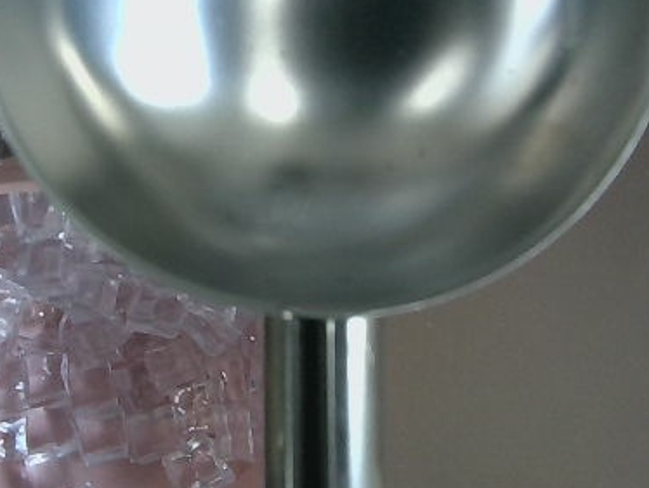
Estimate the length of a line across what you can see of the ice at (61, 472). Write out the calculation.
Real span ≈ 2.5 cm
Opposite edges: (28, 485), (84, 465)
Apparent span = √((84 - 28)² + (485 - 465)²) = 59 px
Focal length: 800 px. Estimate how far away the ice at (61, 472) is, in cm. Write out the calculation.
Depth = focal length × real span / apparent span = 800 × 2.5 / 59 = 33.9 cm
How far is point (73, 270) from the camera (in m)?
0.31
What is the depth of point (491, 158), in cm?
11.2
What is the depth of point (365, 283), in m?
0.11
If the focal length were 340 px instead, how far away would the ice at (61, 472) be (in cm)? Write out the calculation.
Depth = focal length × real span / apparent span = 340 × 2.5 / 59 = 14.4 cm
